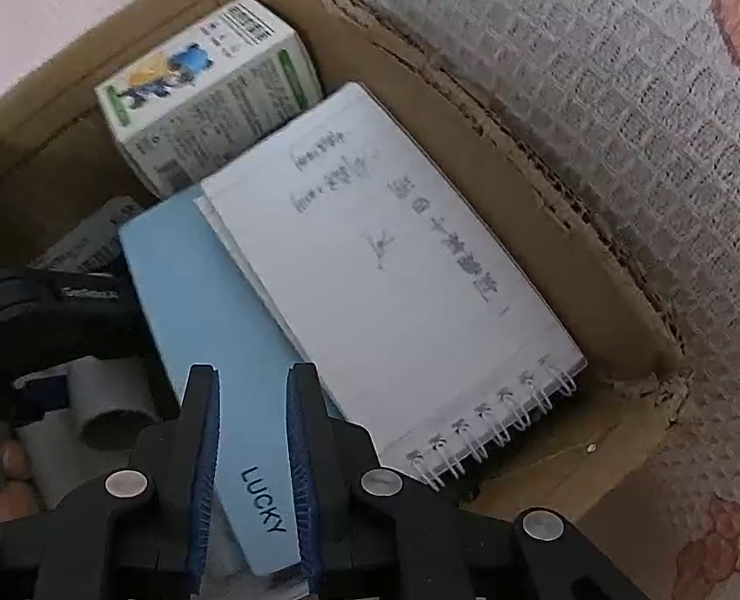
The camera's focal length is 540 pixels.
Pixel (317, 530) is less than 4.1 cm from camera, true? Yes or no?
No
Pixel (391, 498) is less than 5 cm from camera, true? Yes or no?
No
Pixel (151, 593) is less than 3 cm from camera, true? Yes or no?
No
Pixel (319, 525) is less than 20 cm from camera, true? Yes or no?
Yes
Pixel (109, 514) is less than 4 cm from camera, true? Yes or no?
No
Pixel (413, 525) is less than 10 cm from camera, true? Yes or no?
Yes
